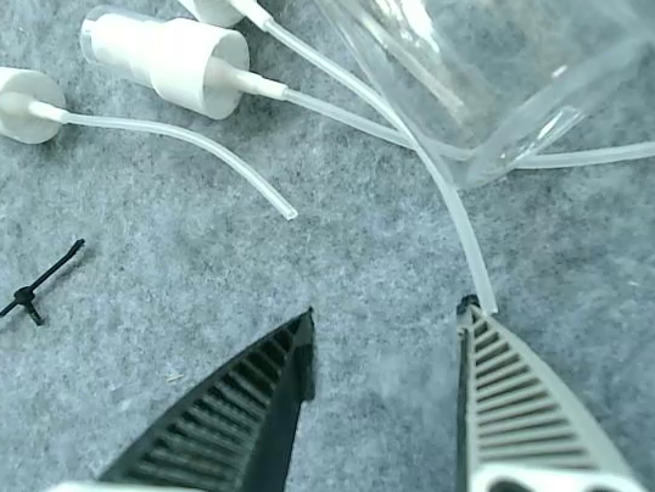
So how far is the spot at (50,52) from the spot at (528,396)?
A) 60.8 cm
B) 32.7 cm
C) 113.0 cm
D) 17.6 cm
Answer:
D
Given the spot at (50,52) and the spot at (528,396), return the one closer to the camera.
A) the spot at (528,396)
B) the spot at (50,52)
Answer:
A
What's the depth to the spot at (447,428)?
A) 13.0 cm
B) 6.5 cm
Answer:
A
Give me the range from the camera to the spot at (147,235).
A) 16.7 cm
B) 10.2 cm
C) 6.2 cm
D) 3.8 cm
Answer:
A
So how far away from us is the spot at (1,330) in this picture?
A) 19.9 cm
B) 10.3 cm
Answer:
A
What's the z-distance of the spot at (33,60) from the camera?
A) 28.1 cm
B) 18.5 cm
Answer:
B
